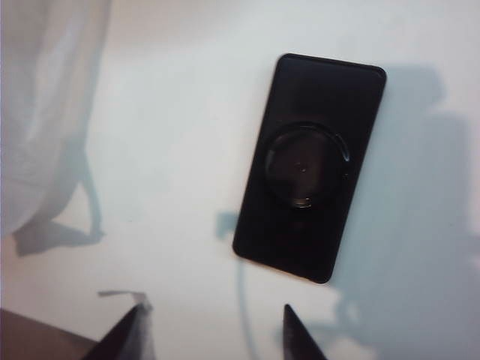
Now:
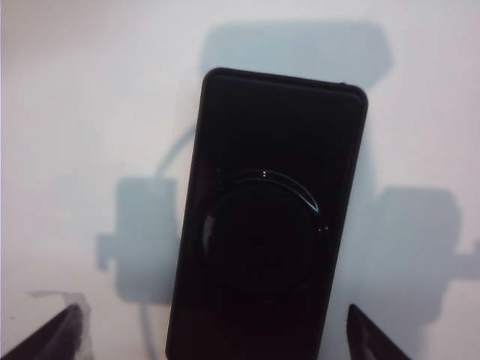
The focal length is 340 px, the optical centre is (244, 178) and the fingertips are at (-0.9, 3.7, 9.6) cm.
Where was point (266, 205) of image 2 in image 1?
[309, 144]
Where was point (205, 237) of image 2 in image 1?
[267, 164]
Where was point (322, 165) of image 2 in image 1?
[350, 119]
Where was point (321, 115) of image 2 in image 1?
[352, 85]
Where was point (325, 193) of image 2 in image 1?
[351, 138]
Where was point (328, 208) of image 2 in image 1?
[353, 149]
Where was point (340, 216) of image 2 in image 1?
[362, 156]
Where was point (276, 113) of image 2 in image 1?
[321, 83]
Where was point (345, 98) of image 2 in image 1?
[370, 74]
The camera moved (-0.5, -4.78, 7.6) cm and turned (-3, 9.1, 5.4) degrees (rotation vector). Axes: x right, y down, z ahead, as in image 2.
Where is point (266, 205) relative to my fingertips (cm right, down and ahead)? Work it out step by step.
Match in image 1: (309, 144)
Lens distortion: small
Corrected for the turn = (309, 144) rotated by (3, -9.1, -5.4) degrees = (250, 123)
Parallax in y = 123 − 205 = -82 px
Pixels from centre = 123 − 178 = -55 px
Depth = (focal length × move down − pixels from centre × move ahead) ÷ parallax = (340 × (-4.78) − (-55) × 7.6) ÷ (-82) = (-1625.2 − (-418)) ÷ (-82) = -1207.2 ÷ (-82) = 14.7 cm
Right of the camera = (x − centre x) × depth ÷ focal length = (266 − 244) × 14.7 ÷ 340 = 1.0 cm
Down from the camera = (y − centre y) × depth ÷ focal length = (205 − 178) × 14.7 ÷ 340 = 1.2 cm
Offset = (right, down, depth) − fingertips = (1.0, 1.2, 14.7) − (-0.9, 3.7, 9.6) = (1.9, -2.5, 5.1) cm
Between the fingers? no
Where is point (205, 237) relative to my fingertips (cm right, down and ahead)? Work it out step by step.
Match in image 1: (267, 164)
Lens distortion: small
Corrected for the turn = (267, 164) rotated by (3, -9.1, -5.4) degrees = (211, 146)
Parallax in y = 146 − 237 = -91 px
Pixels from centre = 146 − 178 = -32 px
Depth = (focal length × move down − pixels from centre × move ahead) ÷ parallax = (340 × (-4.78) − (-32) × 7.6) ÷ (-91) = (-1625.2 − (-243.2)) ÷ (-91) = -1382 ÷ (-91) = 15.2 cm
Right of the camera = (x − centre x) × depth ÷ focal length = (205 − 244) × 15.2 ÷ 340 = -1.7 cm
Down from the camera = (y − centre y) × depth ÷ focal length = (237 − 178) × 15.2 ÷ 340 = 2.6 cm
Offset = (right, down, depth) − fingertips = (-1.7, 2.6, 15.2) − (-0.9, 3.7, 9.6) = (-0.8, -1.1, 5.6) cm
Between the fingers? no
